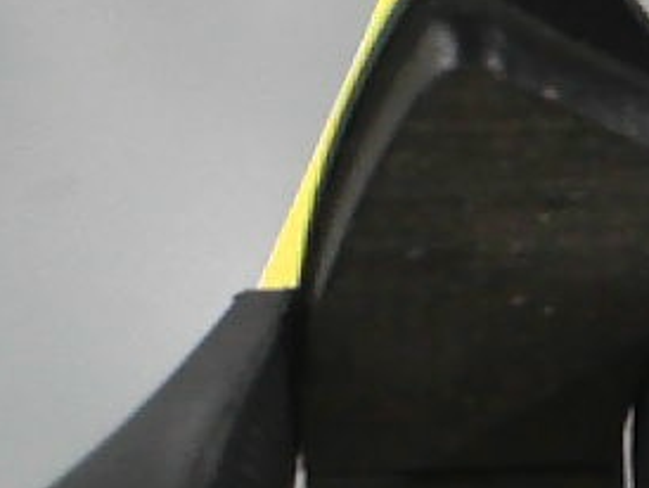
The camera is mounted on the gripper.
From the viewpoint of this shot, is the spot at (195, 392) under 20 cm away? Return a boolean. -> true
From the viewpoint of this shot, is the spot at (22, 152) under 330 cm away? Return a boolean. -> true
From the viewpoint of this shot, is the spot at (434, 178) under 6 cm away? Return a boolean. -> false
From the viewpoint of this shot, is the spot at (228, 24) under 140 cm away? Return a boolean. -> false
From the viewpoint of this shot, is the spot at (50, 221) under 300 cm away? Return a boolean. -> true
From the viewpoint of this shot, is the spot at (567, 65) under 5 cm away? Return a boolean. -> false
